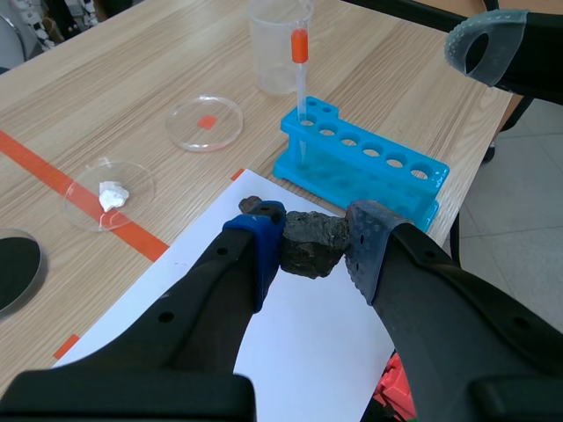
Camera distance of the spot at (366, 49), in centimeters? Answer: 51.2 cm
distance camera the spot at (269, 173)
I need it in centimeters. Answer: 37.3 cm
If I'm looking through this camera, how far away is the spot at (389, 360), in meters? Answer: 0.266 m
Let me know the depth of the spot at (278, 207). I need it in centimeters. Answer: 13.5 cm
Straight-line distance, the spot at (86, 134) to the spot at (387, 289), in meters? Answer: 0.414 m
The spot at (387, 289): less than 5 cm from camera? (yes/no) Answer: no
